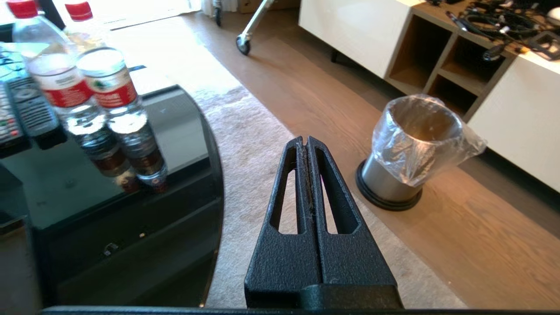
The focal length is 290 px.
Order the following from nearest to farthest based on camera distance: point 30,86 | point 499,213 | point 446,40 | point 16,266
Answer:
point 16,266 < point 30,86 < point 499,213 < point 446,40

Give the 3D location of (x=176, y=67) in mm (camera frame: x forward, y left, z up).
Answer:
(1410, 517, 479)

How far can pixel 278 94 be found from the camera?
132.2cm

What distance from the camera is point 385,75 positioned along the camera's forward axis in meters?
1.24

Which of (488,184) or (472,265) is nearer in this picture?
(472,265)

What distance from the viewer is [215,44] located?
1.58m

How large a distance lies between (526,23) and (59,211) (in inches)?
50.78

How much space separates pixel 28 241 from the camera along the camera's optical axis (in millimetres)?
364

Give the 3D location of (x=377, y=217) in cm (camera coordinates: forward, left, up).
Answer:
(92.6, -31.5, -17.3)

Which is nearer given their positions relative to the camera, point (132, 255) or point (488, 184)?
point (132, 255)

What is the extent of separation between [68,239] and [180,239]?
14.7 centimetres

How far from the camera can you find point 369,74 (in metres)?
1.46

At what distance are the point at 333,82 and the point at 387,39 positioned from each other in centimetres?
32.6

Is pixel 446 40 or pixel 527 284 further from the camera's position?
pixel 446 40

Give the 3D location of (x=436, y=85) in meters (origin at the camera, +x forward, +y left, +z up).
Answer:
(1.095, -0.604, 0.306)

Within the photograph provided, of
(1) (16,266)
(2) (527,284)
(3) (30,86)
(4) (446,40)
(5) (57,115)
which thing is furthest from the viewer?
(4) (446,40)

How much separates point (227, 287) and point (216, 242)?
45.3 centimetres

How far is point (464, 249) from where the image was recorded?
86.8cm

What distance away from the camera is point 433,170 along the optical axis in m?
0.73

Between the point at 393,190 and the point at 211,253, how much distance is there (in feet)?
2.31

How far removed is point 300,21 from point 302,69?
0.30m

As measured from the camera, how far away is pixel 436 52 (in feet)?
4.24

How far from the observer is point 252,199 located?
0.94m
